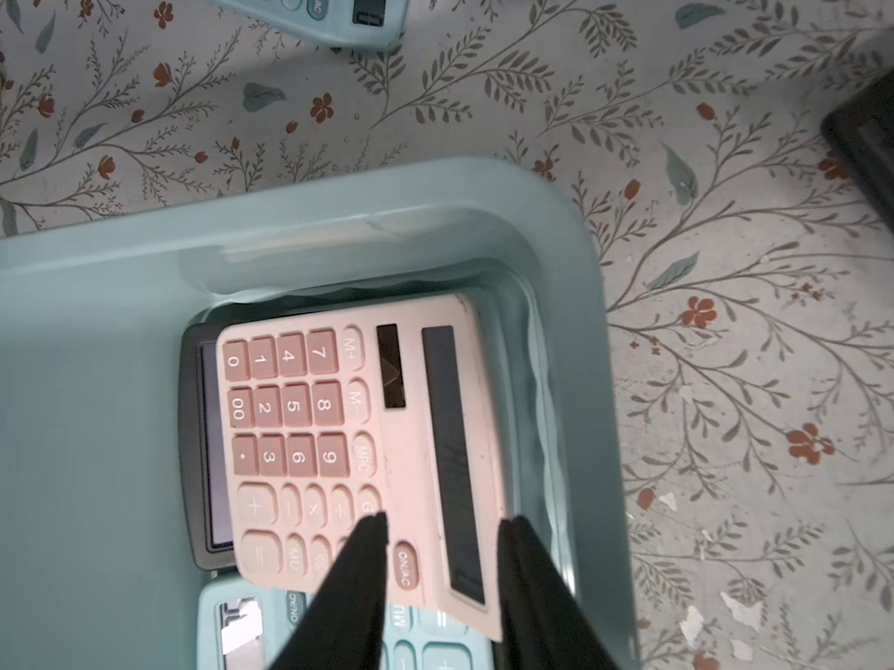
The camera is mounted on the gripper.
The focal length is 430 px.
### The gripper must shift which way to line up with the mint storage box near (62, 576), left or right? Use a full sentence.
With the gripper as reference, the mint storage box near (62, 576) sits to the left.

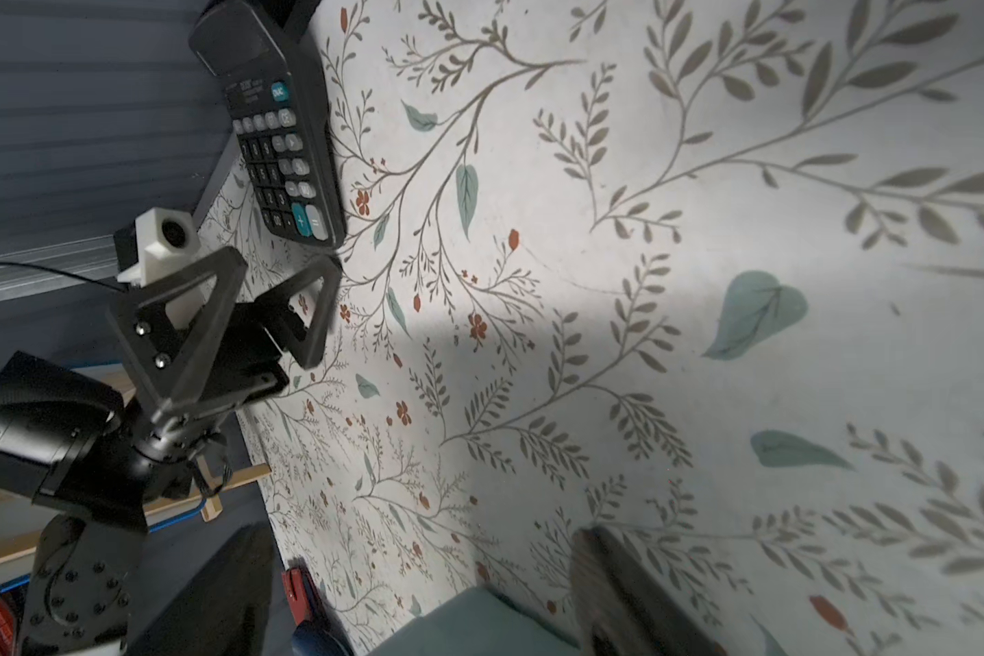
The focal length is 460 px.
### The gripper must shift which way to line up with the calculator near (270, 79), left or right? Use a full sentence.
With the gripper as reference, the calculator near (270, 79) sits to the left.

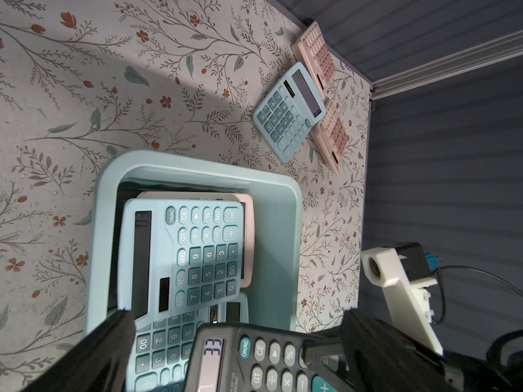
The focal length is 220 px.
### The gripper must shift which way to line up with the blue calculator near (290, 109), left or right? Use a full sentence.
With the gripper as reference, the blue calculator near (290, 109) sits to the right.

